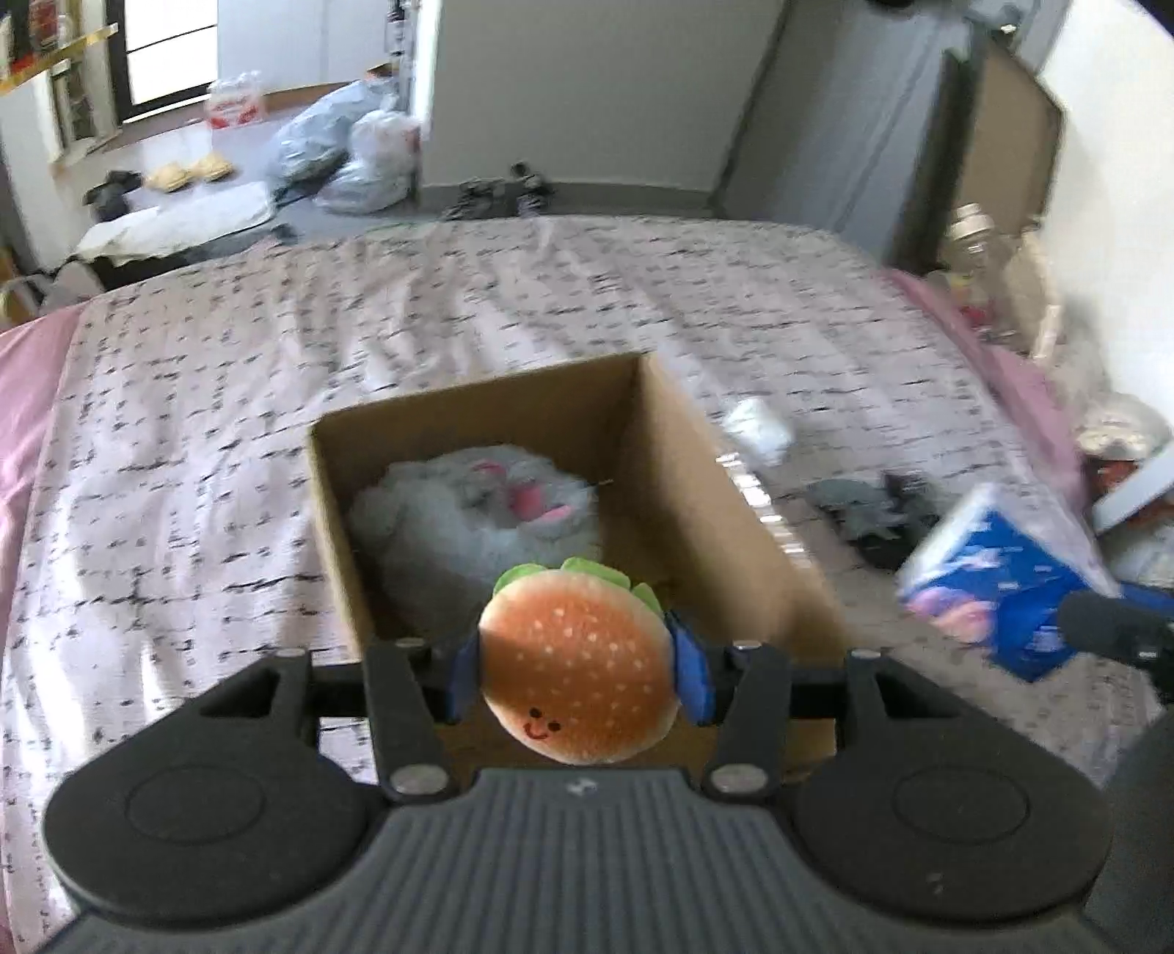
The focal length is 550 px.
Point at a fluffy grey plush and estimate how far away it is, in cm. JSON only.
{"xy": [469, 514], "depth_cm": 20.7}
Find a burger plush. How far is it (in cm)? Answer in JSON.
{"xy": [577, 661], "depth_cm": 12.3}
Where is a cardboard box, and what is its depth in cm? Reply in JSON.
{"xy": [682, 470], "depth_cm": 24.4}
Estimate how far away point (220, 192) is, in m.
1.197
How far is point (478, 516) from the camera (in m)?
0.208
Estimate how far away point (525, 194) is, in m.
1.227
